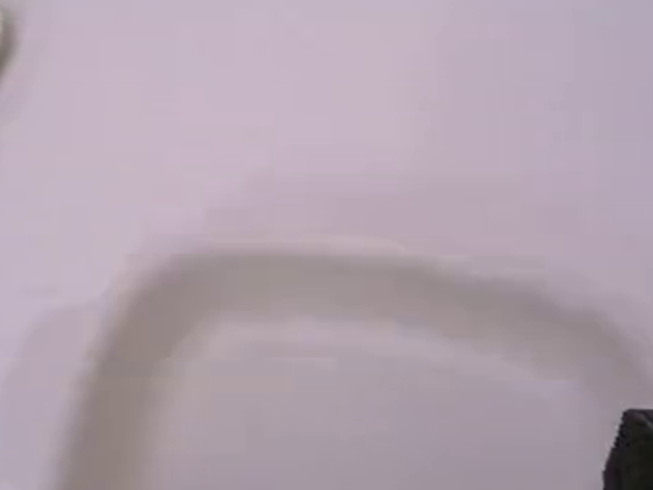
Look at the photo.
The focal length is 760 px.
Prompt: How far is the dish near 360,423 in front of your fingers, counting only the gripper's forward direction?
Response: About 0.133m

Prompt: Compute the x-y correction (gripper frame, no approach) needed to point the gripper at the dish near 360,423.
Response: 0.039m right and 0.121m down

